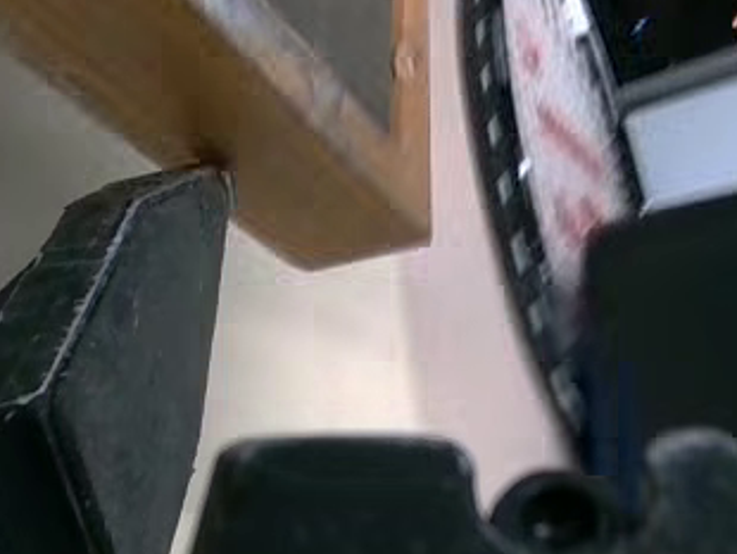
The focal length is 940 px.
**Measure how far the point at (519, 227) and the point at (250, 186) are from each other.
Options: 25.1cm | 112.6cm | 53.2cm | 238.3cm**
25.1cm

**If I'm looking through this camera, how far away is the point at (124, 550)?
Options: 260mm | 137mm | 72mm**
72mm

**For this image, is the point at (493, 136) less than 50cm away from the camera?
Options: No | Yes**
Yes

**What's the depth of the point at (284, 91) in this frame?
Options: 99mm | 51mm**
99mm

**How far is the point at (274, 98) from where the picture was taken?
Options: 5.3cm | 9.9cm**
9.9cm

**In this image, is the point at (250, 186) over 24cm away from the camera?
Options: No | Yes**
No

